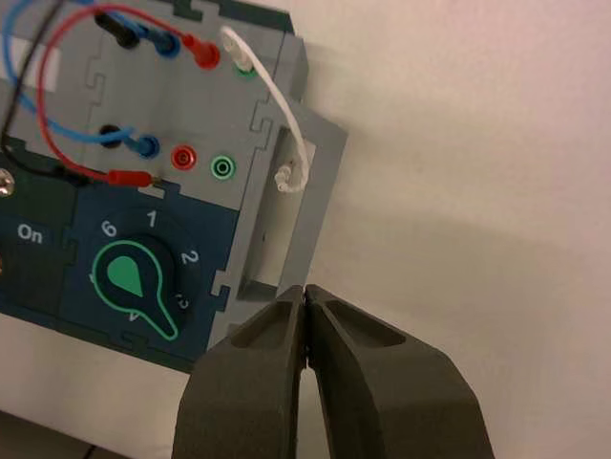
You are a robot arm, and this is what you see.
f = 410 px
Check which of the point at <234, 179> and the point at <391, 404> is farther from the camera. Reply in plain English.
Between the point at <391, 404> and the point at <234, 179>, the one that lies farther from the camera is the point at <234, 179>.

What's the z-distance of the point at <406, 359> from the camera? Reply in plain English.
From the lens, the point at <406, 359> is about 8.2 cm away.

Give me the range from the camera to the point at <263, 226>. Reply in plain English.
Measured from the camera, the point at <263, 226> is 24.3 cm away.

please estimate depth for the point at <603, 386>
Reply in plain English.
Relative to the camera, the point at <603, 386> sits at a depth of 28.3 cm.

Let me know the depth of the point at <331, 58>. Reply in plain English.
In this image, the depth of the point at <331, 58> is roughly 26.0 cm.

depth from camera for the point at <136, 337>
Reply in plain English.
Along the camera's viewing axis, the point at <136, 337> is 24.8 cm out.

